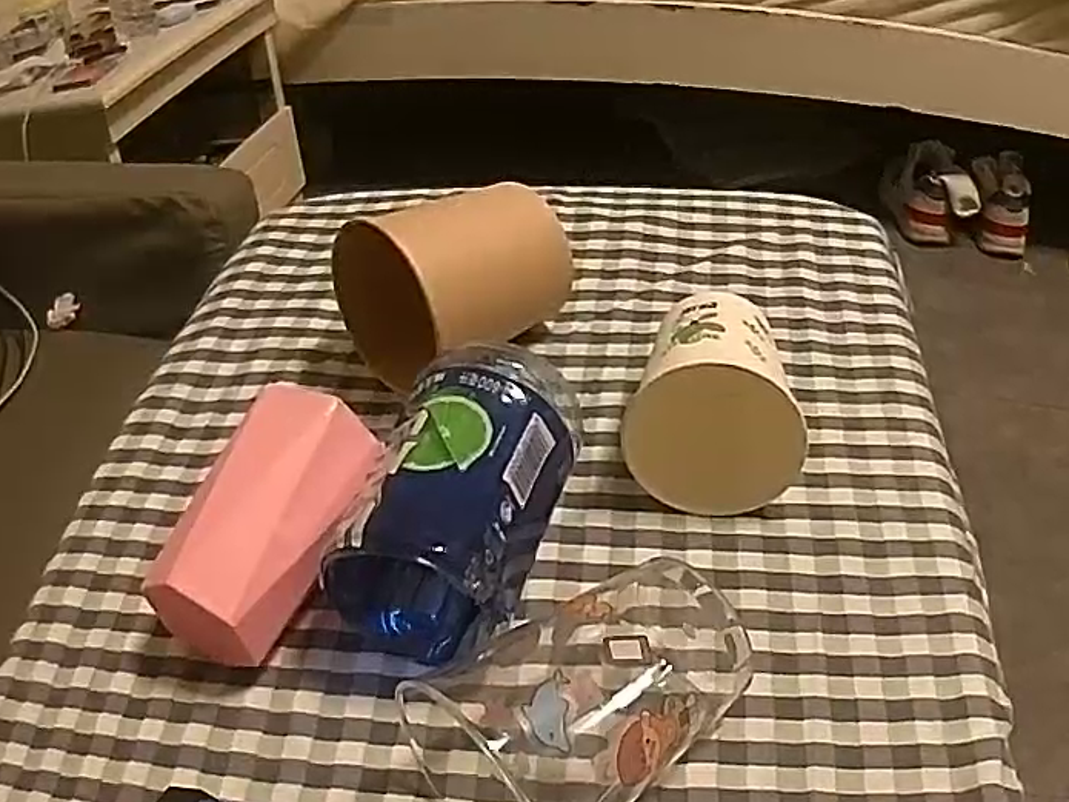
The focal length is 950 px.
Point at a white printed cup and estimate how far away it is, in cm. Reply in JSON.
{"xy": [717, 407], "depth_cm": 35.6}
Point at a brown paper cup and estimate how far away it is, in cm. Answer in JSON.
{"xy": [451, 276], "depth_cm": 39.3}
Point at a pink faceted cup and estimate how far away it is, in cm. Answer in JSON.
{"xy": [263, 530], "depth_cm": 31.9}
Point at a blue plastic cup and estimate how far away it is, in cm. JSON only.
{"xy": [459, 504], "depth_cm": 31.1}
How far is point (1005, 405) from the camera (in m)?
1.231
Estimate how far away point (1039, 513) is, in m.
1.097
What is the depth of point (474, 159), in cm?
169.0
